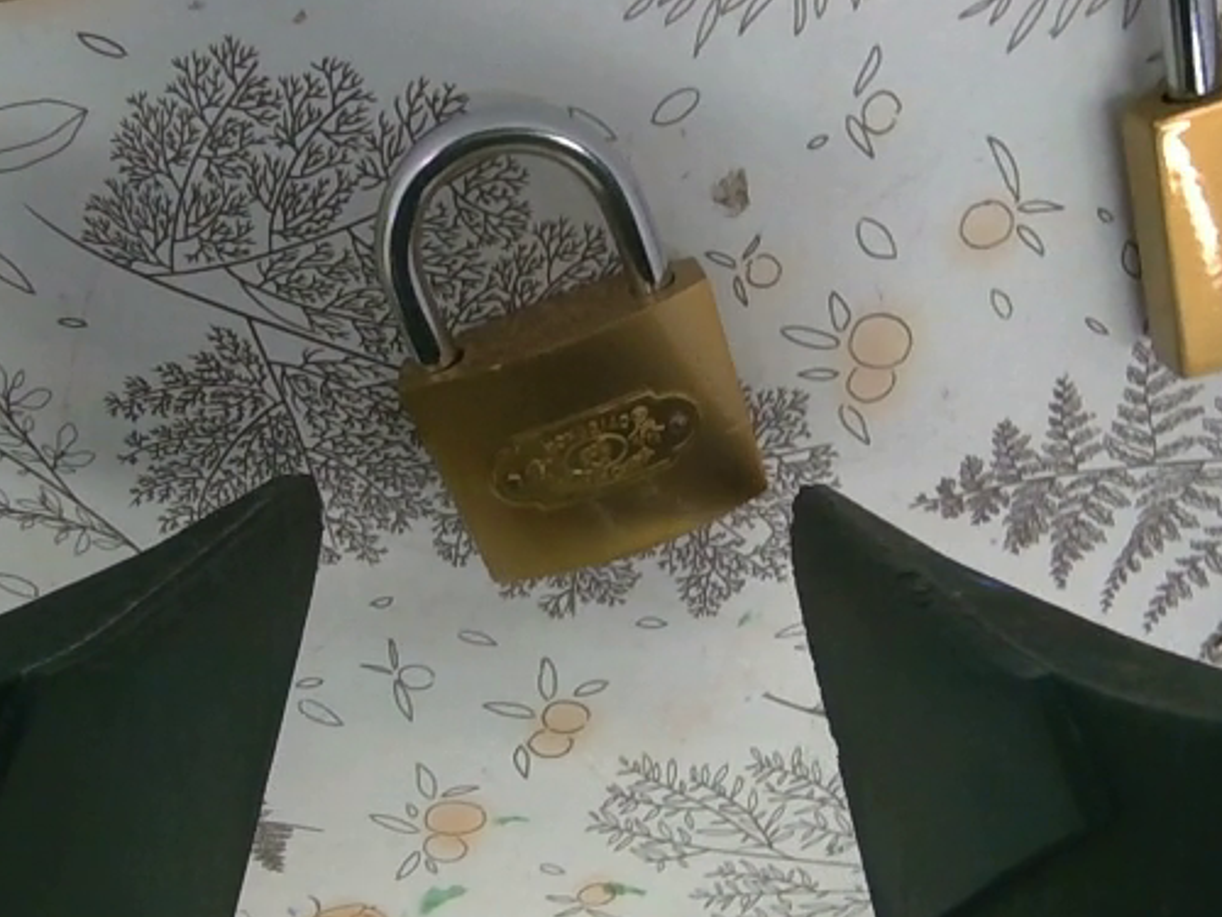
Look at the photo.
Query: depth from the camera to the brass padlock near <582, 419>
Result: approximately 139 mm
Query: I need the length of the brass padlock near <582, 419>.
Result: approximately 70 mm
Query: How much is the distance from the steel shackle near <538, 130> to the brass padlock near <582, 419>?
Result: approximately 41 mm
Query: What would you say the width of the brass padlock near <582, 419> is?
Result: approximately 47 mm
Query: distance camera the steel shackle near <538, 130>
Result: approximately 133 mm
